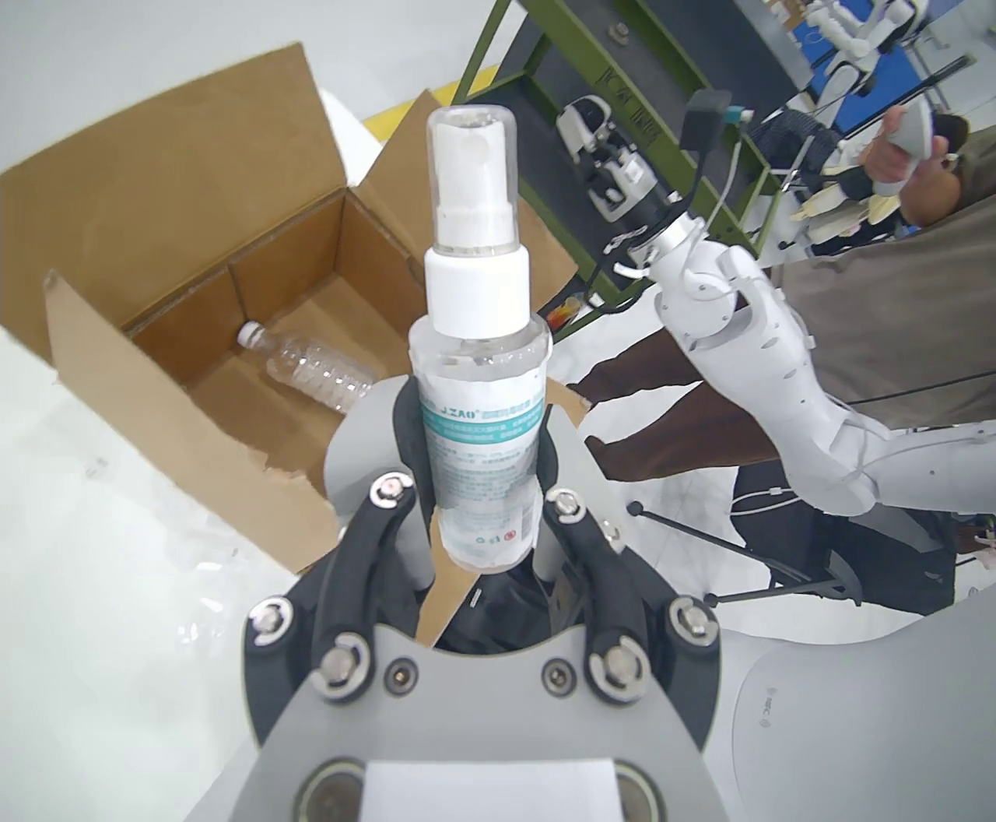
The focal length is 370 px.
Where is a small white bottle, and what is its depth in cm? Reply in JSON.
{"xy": [478, 352], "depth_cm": 9.8}
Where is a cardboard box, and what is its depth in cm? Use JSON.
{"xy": [205, 209], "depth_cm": 28.5}
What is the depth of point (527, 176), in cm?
100.6
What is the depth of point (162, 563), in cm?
38.0
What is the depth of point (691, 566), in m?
1.545
